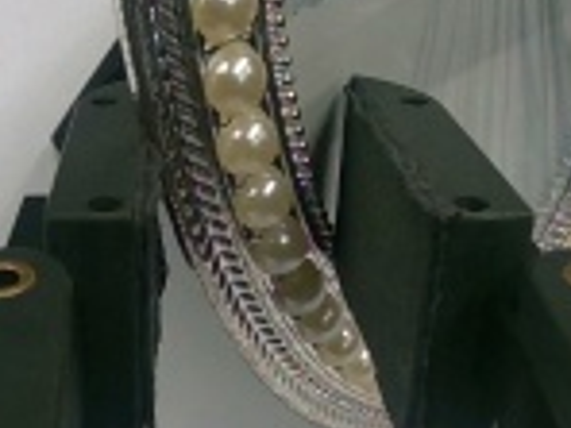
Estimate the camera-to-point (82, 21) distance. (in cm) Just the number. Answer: 23.4
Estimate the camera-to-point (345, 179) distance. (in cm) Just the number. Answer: 10.4
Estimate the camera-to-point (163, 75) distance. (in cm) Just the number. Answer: 8.7
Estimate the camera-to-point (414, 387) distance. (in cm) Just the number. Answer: 8.5
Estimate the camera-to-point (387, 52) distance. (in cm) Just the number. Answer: 12.0
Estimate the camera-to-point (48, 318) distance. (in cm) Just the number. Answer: 6.9
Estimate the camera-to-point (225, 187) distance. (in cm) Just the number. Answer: 9.3
